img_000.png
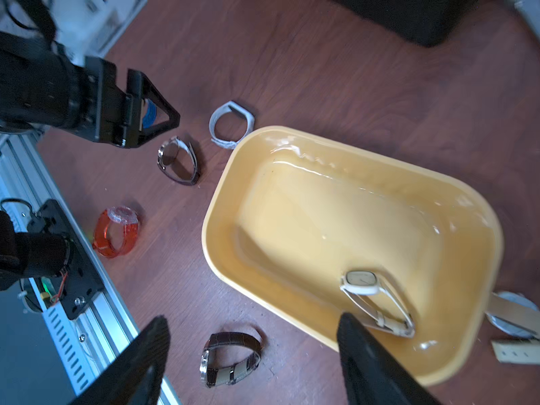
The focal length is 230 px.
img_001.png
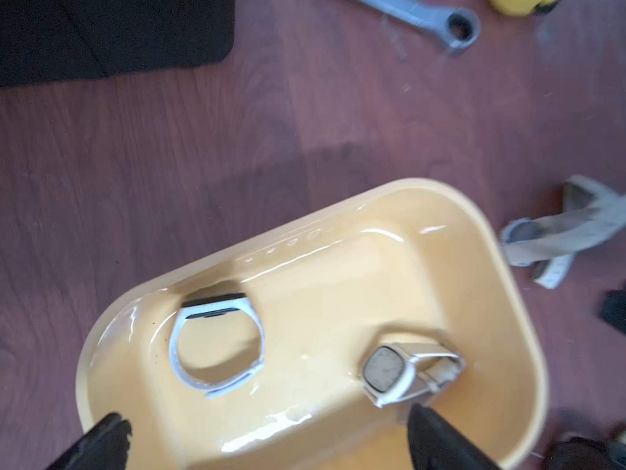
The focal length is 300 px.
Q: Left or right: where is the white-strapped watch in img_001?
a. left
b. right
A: a. left
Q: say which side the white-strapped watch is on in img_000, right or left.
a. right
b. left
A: a. right
